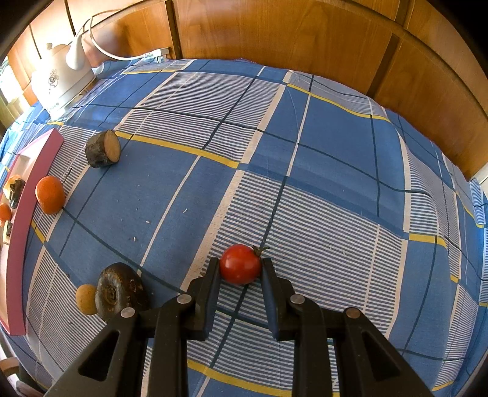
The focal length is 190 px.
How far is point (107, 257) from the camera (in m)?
0.123
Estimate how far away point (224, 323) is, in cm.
10.8
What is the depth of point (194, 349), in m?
0.099
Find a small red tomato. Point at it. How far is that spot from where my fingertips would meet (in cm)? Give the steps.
Where the fingertips would meet: at (241, 264), depth ≈ 12.9 cm
Small red tomato: at (239, 261), depth ≈ 11.0 cm
Forward = object depth − fingertip depth = 11.0 − 12.9 = -1.9 cm
Right of the fingertips ≈ -0.1 cm
Down from the fingertips ≈ -0.8 cm
Straight-line distance = √(forward² + right² + down²) = √((-1.9)² + (-0.1)² + (-0.8)²) = 2.1 cm
